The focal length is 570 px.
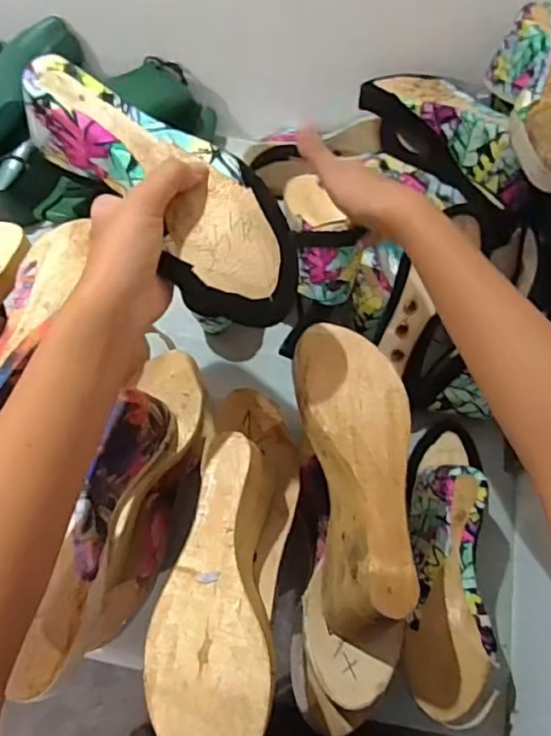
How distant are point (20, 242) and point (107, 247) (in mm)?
233

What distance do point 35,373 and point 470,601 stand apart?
0.39 metres

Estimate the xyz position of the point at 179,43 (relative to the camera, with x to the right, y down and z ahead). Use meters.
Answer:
(-0.132, -0.446, 0.785)

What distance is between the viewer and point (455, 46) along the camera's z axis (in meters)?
0.70

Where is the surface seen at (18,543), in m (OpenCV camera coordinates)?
(-0.132, 0.090, 0.293)

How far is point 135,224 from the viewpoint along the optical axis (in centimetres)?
32.2

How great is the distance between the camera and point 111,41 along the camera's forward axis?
773 millimetres

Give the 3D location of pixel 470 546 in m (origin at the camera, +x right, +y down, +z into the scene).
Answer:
(0.170, 0.155, 0.497)

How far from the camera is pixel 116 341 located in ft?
1.07

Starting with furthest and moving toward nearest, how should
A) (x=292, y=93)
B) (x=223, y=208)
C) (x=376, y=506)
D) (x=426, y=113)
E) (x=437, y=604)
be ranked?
(x=292, y=93) → (x=426, y=113) → (x=437, y=604) → (x=376, y=506) → (x=223, y=208)

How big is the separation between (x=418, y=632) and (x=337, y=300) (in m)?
0.32

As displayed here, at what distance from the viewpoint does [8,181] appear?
2.341ft

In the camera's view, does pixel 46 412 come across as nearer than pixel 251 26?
Yes

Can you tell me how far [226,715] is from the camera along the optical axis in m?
0.34

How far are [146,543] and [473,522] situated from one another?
287 millimetres

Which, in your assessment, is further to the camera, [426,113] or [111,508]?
[426,113]

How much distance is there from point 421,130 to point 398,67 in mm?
157

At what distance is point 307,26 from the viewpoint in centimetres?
76.0

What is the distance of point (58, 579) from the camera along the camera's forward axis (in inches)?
14.73

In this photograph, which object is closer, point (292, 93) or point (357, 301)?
point (357, 301)

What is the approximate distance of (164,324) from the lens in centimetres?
70.5

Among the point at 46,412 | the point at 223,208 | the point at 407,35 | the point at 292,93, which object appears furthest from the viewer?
the point at 292,93

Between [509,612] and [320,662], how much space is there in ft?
0.81
